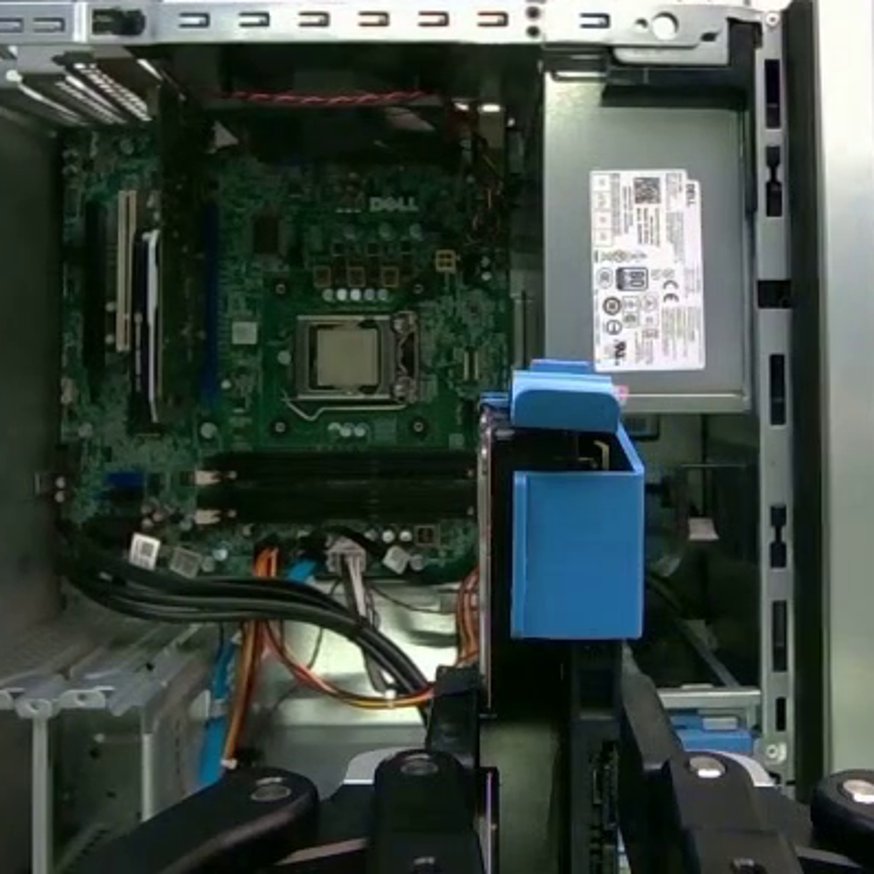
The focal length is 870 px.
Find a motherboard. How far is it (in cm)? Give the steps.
Position in the image: (290, 325)
Endpoints: (63, 340), (508, 352)
Apparent span = √((508 − 63)² + (352 − 340)²) = 445 px
True span ≈ 24.0 cm
Depth = focal length × true span / apparent span = 870 × 24.0 / 445 = 46.9 cm
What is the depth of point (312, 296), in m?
0.469
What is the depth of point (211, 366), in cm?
46.2
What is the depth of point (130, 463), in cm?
46.4
